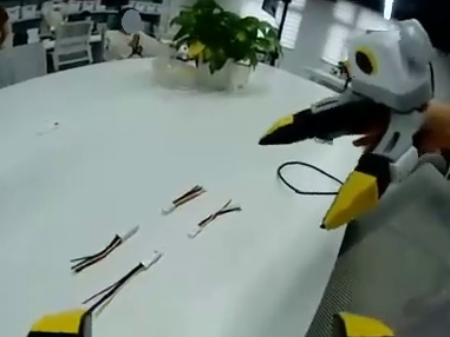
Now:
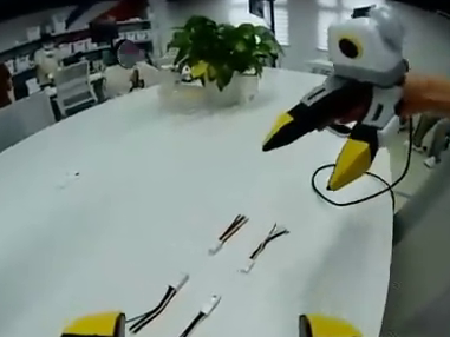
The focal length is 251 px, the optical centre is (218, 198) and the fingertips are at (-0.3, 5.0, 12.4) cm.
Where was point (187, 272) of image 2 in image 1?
[137, 225]
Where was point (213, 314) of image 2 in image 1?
[152, 267]
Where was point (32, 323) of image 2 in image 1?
out of view
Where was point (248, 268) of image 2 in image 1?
[195, 233]
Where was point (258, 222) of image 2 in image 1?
[213, 195]
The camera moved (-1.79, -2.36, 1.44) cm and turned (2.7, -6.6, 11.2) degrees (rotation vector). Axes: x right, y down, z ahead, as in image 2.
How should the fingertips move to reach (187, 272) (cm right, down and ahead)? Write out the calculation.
In image 1: (137, 225)
Lens distortion: small
With the camera's turn undone = (137, 225) rotated by (-2.7, 6.6, -11.2) degrees = (175, 248)
Parallax in y = 248 - 272 = -24 px
Pixels from centre = 248 - 198 = 50 px
Depth = (focal length * move down - pixels from centre * move ahead) / parallax = (251 * (-2.36) - 50 * 1.44) / (-24) = (-592.36 - 72) / (-24) = -664.36 / (-24) = 27.7 cm
Right of the camera ~ -3.5 cm
Down from the camera ~ 8.5 cm
From the fingertips = (right, down, depth) - fingertips = (-3.5, 8.5, 27.7) - (-0.3, 5.0, 12.4) = (-3.2, 3.5, 15.3) cm
Is that point where the fingertips would close? no
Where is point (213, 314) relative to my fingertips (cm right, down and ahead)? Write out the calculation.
In image 1: (152, 267)
Lens distortion: too large to triangulate
Estimated depth ~ 23.5 cm
Right of the camera ~ -0.5 cm
Down from the camera ~ 11.8 cm
From the fingertips = (right, down, depth) - fingertips = (-0.5, 11.8, 23.5) - (-0.3, 5.0, 12.4) = (-0.2, 6.8, 11.1) cm
Is that point where the fingertips would close? no
